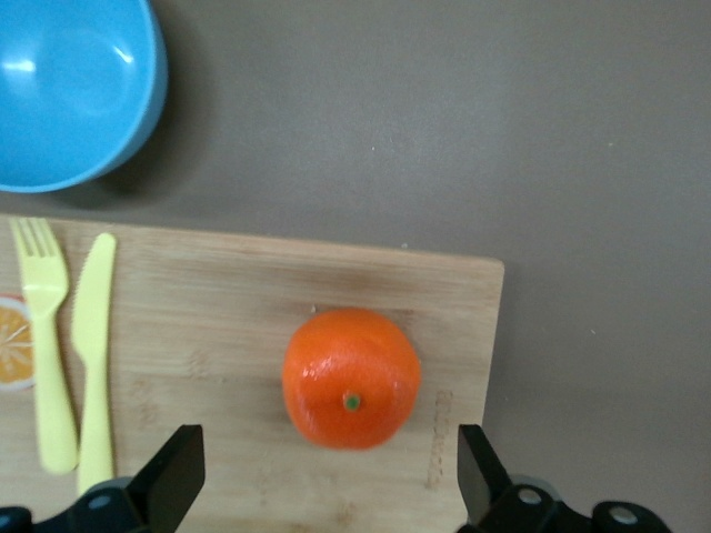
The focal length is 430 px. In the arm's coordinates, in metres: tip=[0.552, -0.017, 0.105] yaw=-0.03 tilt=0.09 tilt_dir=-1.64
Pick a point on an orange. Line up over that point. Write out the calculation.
Orange: at (352, 379)
Spot straight below the gripper: (338, 382)
Error right in the image ~ 0.007 m
Error up in the image ~ 0.001 m
Image right, in the arm's axes = (cos(yaw), sin(yaw)) = (cos(-0.03), sin(-0.03)) = (1.000, -0.030)
Image up, in the arm's axes = (-sin(yaw), cos(yaw)) = (0.030, 1.000)
Move = error right * image right + error up * image up = 0.007 * (1.000, -0.030) + 0.001 * (0.030, 1.000) = (0.007, 0.001) m
Target = tip + move = (0.552, -0.017) + (0.007, 0.001) = (0.559, -0.016) m
Length of the move = sqrt(0.007**2 + 0.001**2) = 0.007 m
Already lined up (within 0.02 m)? 0.007 < 0.02, so yes
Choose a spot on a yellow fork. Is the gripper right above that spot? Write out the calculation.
Yellow fork: at (42, 333)
Spot straight below the gripper: (338, 382)
Error right in the image ~ -0.178 m
Error up in the image ~ 0.012 m
Image right, in the arm's axes = (cos(yaw), sin(yaw)) = (cos(-0.03), sin(-0.03)) = (1.000, -0.030)
Image up, in the arm's axes = (-sin(yaw), cos(yaw)) = (0.030, 1.000)
Move = error right * image right + error up * image up = -0.178 * (1.000, -0.030) + 0.012 * (0.030, 1.000) = (-0.178, 0.017) m
Target = tip + move = (0.552, -0.017) + (-0.178, 0.017) = (0.374, 0.000) m
Length of the move = sqrt((-0.178)**2 + 0.017**2) = 0.179 m
Lined up (within 0.02 m)? 0.179 >= 0.02, so no
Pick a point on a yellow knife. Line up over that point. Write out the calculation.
Yellow knife: at (96, 345)
Spot straight below the gripper: (338, 382)
Error right in the image ~ -0.149 m
Error up in the image ~ 0.002 m
Image right, in the arm's axes = (cos(yaw), sin(yaw)) = (cos(-0.03), sin(-0.03)) = (1.000, -0.030)
Image up, in the arm's axes = (-sin(yaw), cos(yaw)) = (0.030, 1.000)
Move = error right * image right + error up * image up = -0.149 * (1.000, -0.030) + 0.002 * (0.030, 1.000) = (-0.149, 0.006) m
Target = tip + move = (0.552, -0.017) + (-0.149, 0.006) = (0.403, -0.011) m
Length of the move = sqrt((-0.149)**2 + 0.006**2) = 0.149 m
Already lined up (within 0.02 m)? 0.149 >= 0.02, so no
